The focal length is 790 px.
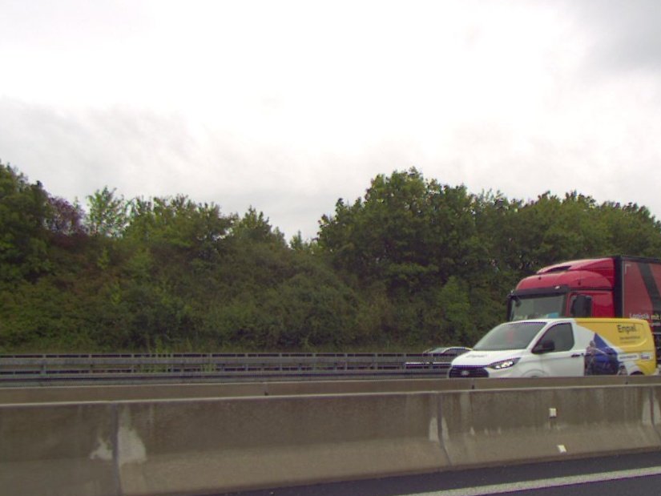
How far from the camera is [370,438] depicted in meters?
7.91

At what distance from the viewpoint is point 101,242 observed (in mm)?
49532

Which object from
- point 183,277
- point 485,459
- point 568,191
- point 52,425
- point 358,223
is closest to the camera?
point 52,425

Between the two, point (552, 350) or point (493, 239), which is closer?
point (552, 350)

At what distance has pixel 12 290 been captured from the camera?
152ft

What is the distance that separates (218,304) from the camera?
4982 centimetres

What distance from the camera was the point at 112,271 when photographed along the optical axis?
161ft

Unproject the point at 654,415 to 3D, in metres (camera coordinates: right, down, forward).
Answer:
(4.24, 2.11, 10.20)

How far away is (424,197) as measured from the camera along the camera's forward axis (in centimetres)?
6199

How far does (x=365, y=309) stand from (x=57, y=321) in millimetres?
19913

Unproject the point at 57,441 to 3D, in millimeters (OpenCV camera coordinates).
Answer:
(-2260, 1536, 6400)

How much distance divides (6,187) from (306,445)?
4694 centimetres

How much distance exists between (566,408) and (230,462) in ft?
14.7

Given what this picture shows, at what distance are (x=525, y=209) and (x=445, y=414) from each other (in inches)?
2351

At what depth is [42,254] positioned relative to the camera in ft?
159

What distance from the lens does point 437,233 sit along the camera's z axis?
60.8 metres

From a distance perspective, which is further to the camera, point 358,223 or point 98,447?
point 358,223

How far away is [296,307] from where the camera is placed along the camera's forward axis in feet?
167

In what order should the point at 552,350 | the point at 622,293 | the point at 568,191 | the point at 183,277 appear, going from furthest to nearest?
the point at 568,191
the point at 183,277
the point at 622,293
the point at 552,350

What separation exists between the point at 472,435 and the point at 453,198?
55.4 metres

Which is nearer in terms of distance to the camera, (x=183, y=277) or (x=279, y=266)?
(x=183, y=277)

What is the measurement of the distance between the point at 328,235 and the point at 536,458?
51601 millimetres

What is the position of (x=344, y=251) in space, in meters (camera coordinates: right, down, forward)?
(0.99, 0.29, 58.20)
